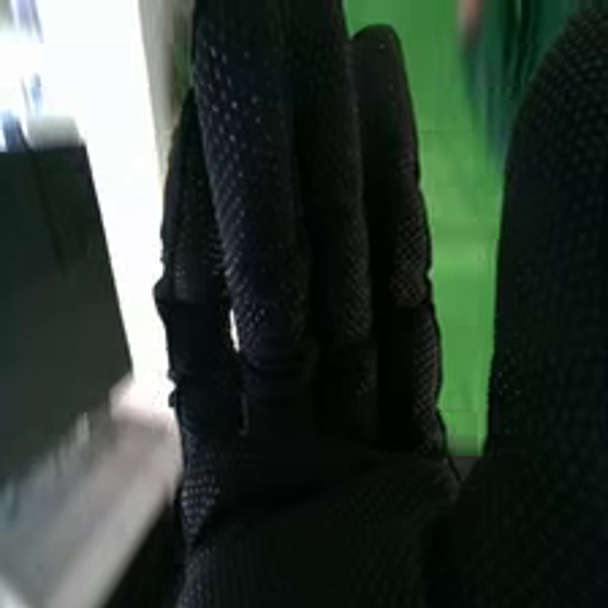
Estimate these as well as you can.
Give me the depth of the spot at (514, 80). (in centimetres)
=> 73.6 cm.
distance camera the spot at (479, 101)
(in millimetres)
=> 792 mm.
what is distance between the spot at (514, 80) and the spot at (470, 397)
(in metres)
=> 0.862 m.
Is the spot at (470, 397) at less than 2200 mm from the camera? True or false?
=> True.
